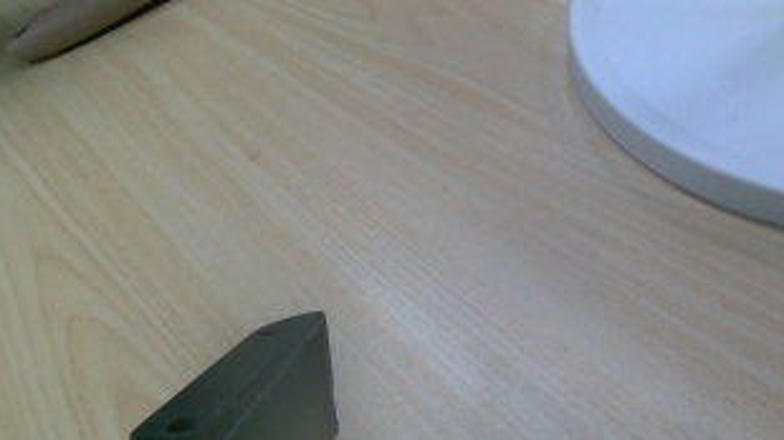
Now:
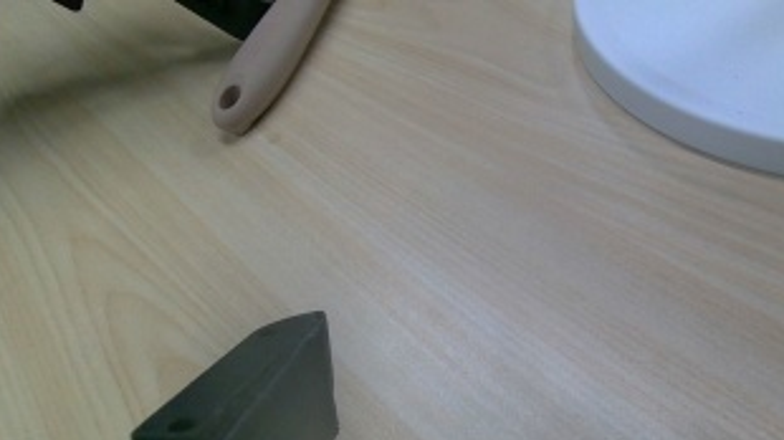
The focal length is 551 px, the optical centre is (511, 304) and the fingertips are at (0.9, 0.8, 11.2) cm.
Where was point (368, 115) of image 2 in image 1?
[351, 135]
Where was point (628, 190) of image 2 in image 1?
[619, 233]
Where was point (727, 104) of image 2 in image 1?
[723, 148]
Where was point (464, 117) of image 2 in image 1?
[451, 143]
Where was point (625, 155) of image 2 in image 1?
[618, 194]
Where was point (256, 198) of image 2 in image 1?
[232, 221]
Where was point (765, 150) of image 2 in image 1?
[760, 199]
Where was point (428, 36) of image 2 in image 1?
[418, 52]
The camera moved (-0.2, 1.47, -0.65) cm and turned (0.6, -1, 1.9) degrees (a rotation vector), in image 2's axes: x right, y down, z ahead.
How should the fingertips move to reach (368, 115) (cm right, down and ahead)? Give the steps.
In image 1: (351, 135)
Lens distortion: small
With the camera's turn undone = (351, 135) rotated by (-0.6, 1, -1.9) degrees = (356, 147)
Disparity in y = 147 - 115 = 32 px
Pixels from centre = 147 - 304 = -157 px
Depth = (focal length · move down - pixels from centre · move ahead) / disparity = (551 · 1.47 - (-157) · (-0.65)) / 32 = (809.97 - 102.05) / 32 = 707.92 / 32 = 22.1 cm
Right of the camera = (x - centre x) · depth / focal length = (368 - 511) · 22.1 / 551 = -5.7 cm
Down from the camera = (y - centre y) · depth / focal length = (115 - 304) · 22.1 / 551 = -7.6 cm
Offset = (right, down, depth) - fingertips = (-5.7, -7.6, 22.1) - (0.9, 0.8, 11.2) = (-6.6, -8.4, 10.9) cm
If I closed now, would that point be between the fingertips? no
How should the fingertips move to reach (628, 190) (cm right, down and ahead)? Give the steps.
In image 1: (619, 233)
Lens distortion: small
With the camera's turn undone = (619, 233) rotated by (-0.6, 1, -1.9) degrees = (627, 235)
Disparity in y = 235 - 190 = 45 px
Pixels from centre = 235 - 304 = -69 px
Depth = (focal length · move down - pixels from centre · move ahead) / disparity = (551 · 1.47 - (-69) · (-0.65)) / 45 = (809.97 - 44.85) / 45 = 765.12 / 45 = 17.0 cm
Right of the camera = (x - centre x) · depth / focal length = (628 - 511) · 17.0 / 551 = 3.6 cm
Down from the camera = (y - centre y) · depth / focal length = (190 - 304) · 17.0 / 551 = -3.5 cm
Offset = (right, down, depth) - fingertips = (3.6, -3.5, 17.0) - (0.9, 0.8, 11.2) = (2.7, -4.3, 5.8) cm
If I closed now, would that point be between the fingertips? no
